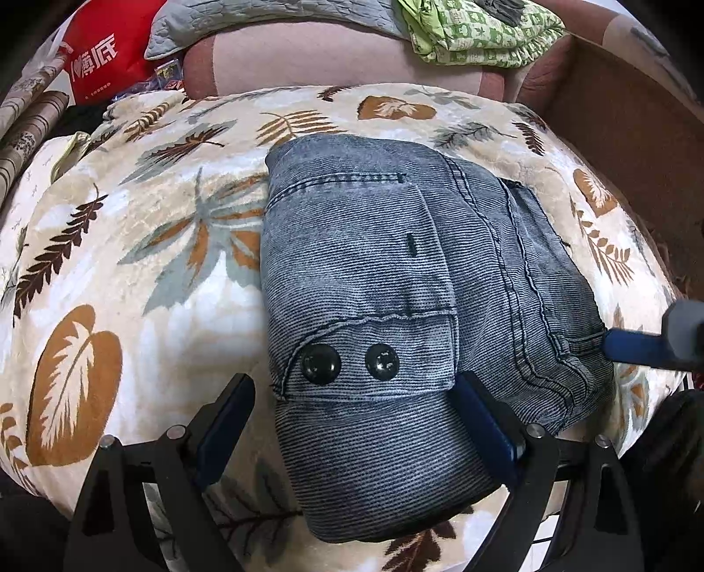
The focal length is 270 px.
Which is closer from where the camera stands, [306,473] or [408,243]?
[306,473]

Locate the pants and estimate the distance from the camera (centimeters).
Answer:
[396, 281], 11.1 centimeters

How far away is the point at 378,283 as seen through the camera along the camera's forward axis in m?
0.110

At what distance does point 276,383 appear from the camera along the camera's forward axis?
0.337 feet

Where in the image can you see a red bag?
[103, 57]

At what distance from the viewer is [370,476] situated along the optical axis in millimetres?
77

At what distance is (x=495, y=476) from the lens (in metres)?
0.063

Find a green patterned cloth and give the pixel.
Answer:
(479, 32)

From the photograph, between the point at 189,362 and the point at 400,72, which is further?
the point at 400,72

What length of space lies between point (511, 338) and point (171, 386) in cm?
17.8

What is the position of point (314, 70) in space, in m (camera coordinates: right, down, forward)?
(-0.077, -0.489, 0.411)

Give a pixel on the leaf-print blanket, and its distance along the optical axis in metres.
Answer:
(131, 246), 0.166 metres

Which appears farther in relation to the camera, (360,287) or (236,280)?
(236,280)

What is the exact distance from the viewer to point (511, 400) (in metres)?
0.102

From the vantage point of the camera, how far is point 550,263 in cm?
14.8

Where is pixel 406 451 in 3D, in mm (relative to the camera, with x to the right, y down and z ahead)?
(19, 51, 82)

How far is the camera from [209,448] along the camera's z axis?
6.8 centimetres

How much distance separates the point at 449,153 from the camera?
0.260 metres

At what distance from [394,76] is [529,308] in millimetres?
590

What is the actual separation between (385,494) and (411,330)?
0.202 feet

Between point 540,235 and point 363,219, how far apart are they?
0.143 meters
